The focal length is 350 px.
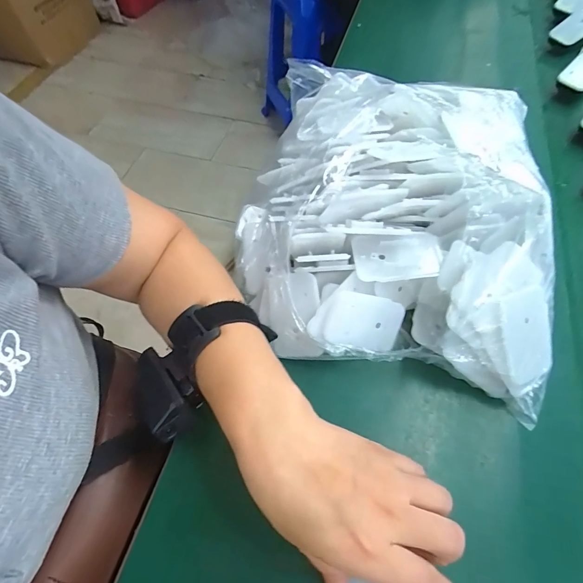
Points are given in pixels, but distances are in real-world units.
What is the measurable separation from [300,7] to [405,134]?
966mm

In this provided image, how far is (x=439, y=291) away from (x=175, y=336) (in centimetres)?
20.5

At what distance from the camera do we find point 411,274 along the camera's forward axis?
27.5 cm

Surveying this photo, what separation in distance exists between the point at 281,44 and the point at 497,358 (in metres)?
1.440

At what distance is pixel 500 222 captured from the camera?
0.280 metres

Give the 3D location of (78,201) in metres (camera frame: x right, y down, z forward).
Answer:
(-0.120, -0.051, 0.199)

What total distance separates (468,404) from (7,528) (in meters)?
0.296

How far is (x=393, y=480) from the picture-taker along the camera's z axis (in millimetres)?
203

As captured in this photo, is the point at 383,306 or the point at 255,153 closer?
the point at 383,306

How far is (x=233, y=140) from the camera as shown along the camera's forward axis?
156.0 cm

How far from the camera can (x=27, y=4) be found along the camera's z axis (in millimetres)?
1386

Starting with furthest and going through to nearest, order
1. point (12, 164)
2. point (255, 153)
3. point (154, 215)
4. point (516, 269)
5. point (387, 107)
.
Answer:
point (255, 153)
point (387, 107)
point (154, 215)
point (516, 269)
point (12, 164)

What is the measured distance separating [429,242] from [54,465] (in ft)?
0.955

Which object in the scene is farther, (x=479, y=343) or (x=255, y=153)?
(x=255, y=153)

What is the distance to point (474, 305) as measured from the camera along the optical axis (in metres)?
0.244

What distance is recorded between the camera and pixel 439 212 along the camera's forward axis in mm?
285

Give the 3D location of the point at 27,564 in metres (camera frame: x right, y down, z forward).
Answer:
(-0.135, 0.139, 0.180)

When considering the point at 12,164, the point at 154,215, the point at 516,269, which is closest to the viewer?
the point at 12,164

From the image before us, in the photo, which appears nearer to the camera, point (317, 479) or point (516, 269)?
point (317, 479)

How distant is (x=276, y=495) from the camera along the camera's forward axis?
0.625ft

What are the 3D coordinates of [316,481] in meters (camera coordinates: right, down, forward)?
(0.013, 0.101, 0.189)

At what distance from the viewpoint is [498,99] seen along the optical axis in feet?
1.072

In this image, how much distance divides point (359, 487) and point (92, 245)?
8.24 inches
